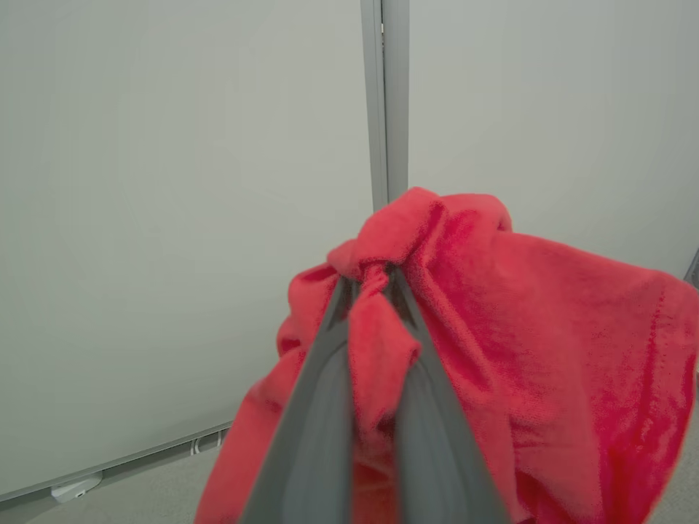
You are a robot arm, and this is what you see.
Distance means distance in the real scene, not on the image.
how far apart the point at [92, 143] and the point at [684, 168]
About 109.4 centimeters

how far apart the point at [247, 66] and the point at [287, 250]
About 24.1 centimeters

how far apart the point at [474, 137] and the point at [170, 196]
About 42.9 centimeters

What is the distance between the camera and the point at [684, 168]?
About 71.4 centimeters

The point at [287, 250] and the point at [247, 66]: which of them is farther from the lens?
The point at [287, 250]

